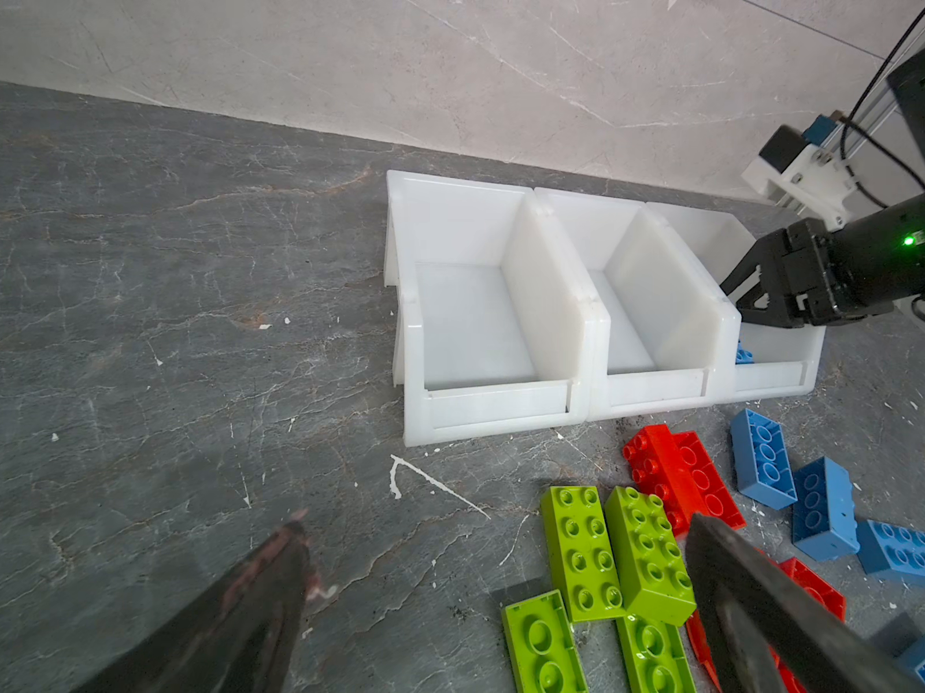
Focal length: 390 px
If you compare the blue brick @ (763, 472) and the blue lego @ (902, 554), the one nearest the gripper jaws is the blue brick.
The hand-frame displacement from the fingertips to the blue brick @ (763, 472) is 196 mm to the right, 130 mm down and 149 mm forward.
